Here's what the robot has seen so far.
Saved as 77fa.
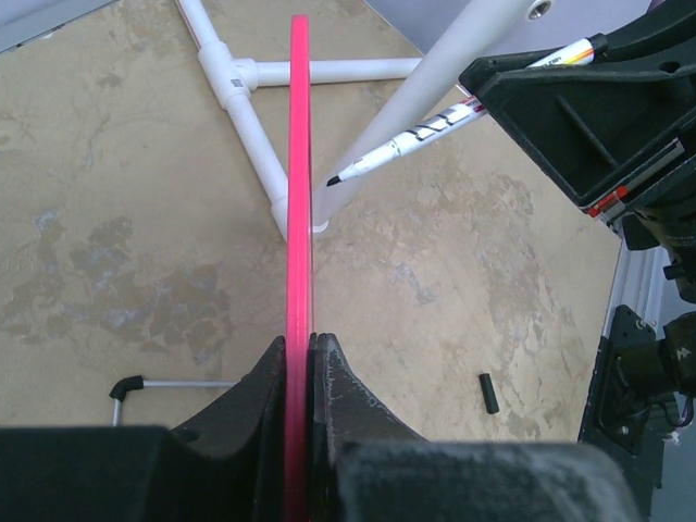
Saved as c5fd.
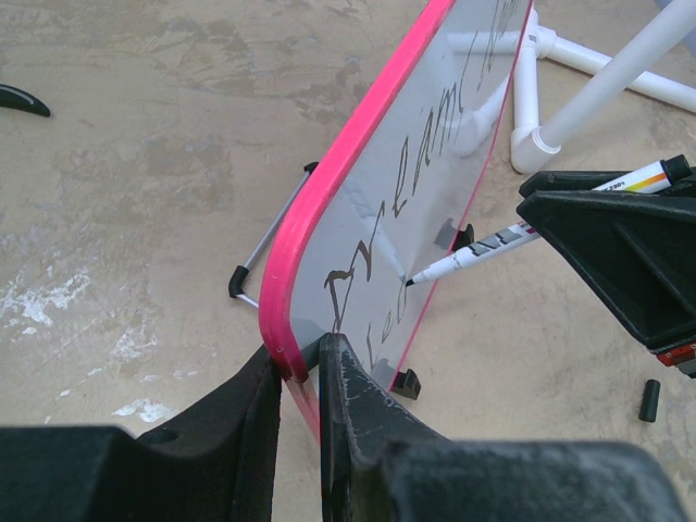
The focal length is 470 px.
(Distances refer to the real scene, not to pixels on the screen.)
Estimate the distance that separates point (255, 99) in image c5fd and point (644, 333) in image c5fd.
385 millimeters
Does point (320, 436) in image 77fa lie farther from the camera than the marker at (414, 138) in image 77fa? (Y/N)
N
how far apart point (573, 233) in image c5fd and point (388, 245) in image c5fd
80 millimeters
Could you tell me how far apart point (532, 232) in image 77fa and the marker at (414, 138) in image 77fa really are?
499 millimeters
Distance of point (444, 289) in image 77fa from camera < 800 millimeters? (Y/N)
Y
